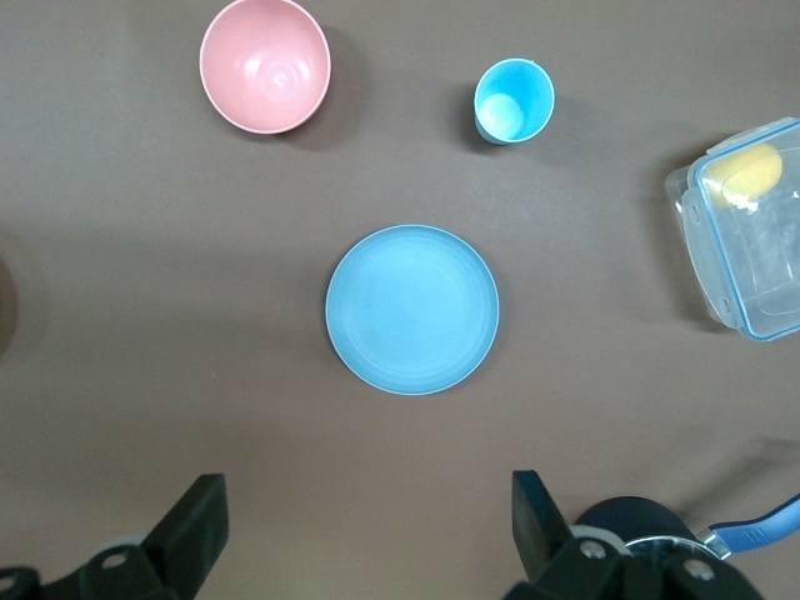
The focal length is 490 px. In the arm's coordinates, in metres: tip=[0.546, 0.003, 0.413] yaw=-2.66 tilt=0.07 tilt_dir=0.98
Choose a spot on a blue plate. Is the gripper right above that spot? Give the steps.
Blue plate: pixel (413, 306)
Going straight down, the gripper lands at: (411, 300)
Offset right in the image ≈ 0.003 m
Offset up in the image ≈ -0.008 m
Image right, in the arm's axes = (cos(yaw), sin(yaw)) = (cos(-2.66), sin(-2.66)) = (-0.886, -0.463)
Image up, in the arm's axes = (-sin(yaw), cos(yaw)) = (0.463, -0.886)
Move = offset right * image right + offset up * image up = 0.003 * (-0.886, -0.463) + (-0.008) * (0.463, -0.886) = (-0.006, 0.006) m
Target = tip + move = (0.546, 0.003) + (-0.006, 0.006) = (0.540, 0.009) m
Distance to move = sqrt((-0.006)^2 + 0.006^2) = 0.008 m
Lined up (within 0.02 m)? 0.008 < 0.02, so yes
